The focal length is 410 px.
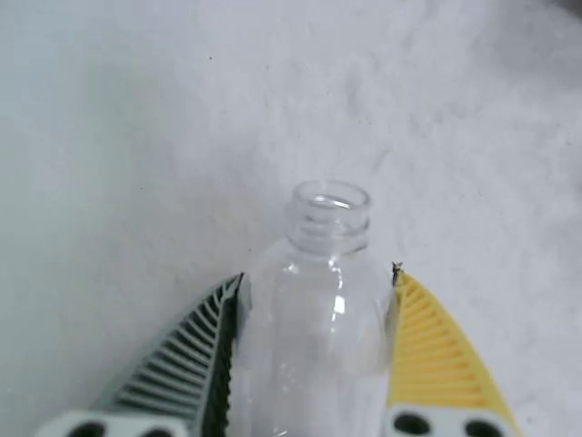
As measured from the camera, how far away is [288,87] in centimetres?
17.9

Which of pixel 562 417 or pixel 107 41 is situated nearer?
pixel 562 417

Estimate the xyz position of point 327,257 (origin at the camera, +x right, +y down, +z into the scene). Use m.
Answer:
(0.014, 0.013, 0.154)

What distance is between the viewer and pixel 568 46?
159 millimetres

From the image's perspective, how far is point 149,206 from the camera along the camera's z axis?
0.604 ft

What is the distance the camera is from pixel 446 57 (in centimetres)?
16.7

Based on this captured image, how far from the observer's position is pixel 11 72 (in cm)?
21.0

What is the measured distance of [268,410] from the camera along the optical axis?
0.499 ft

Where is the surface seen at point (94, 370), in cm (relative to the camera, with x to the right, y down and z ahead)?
(-8.5, 6.4, 17.9)

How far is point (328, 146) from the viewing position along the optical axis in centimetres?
17.2

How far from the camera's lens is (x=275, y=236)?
171 millimetres

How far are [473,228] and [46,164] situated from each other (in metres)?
0.19

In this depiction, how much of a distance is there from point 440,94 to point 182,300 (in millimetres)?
136

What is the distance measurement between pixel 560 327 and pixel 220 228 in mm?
134

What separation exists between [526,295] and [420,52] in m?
0.10

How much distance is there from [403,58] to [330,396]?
136 millimetres

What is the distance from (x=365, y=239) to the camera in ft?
0.52

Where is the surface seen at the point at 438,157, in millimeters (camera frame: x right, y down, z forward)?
(58, -26, 163)

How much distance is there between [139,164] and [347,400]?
13.3 cm

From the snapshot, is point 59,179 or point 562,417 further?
point 59,179
